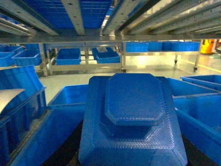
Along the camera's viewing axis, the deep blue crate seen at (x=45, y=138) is 41 cm out.
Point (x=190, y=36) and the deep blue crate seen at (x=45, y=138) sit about 106 cm from each other.
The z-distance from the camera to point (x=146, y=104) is 6 cm.
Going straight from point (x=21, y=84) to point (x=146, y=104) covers 77 cm.
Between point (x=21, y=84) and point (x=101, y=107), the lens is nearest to point (x=101, y=107).
